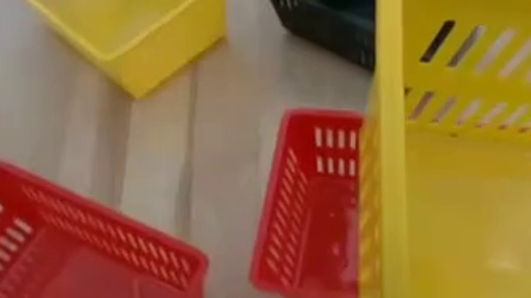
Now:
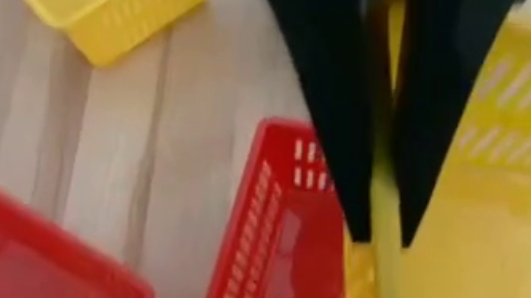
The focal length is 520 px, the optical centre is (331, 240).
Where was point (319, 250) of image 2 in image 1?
[345, 227]
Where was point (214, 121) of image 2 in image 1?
[241, 131]
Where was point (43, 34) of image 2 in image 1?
[89, 78]
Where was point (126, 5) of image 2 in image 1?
[160, 41]
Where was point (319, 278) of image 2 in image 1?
[348, 250]
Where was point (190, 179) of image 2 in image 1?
[225, 180]
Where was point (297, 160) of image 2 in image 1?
[318, 147]
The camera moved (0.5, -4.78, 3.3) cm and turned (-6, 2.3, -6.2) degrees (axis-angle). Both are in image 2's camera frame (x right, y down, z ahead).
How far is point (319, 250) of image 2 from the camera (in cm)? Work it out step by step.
Match in image 1: (345, 227)
Lens distortion: small
Without the rotation = (345, 227) rotated by (6, -2.3, 6.2) degrees = (328, 173)
Disparity in y = 173 - 250 = -77 px
Pixels from centre = 173 - 240 = -67 px
Depth = (focal length * move down - pixels from centre * move ahead) / disparity = (520 * (-4.78) - (-67) * 3.3) / (-77) = (-2485.6 - (-221.1)) / (-77) = -2264.5 / (-77) = 29.4 cm
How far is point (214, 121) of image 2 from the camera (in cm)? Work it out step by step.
Match in image 1: (241, 131)
Lens distortion: small
Without the rotation = (241, 131) rotated by (6, -2.3, 6.2) degrees = (232, 61)
Disparity in y = 61 - 121 = -60 px
Pixels from centre = 61 - 240 = -179 px
Depth = (focal length * move down - pixels from centre * move ahead) / disparity = (520 * (-4.78) - (-179) * 3.3) / (-60) = (-2485.6 - (-590.7)) / (-60) = -1894.9 / (-60) = 31.6 cm
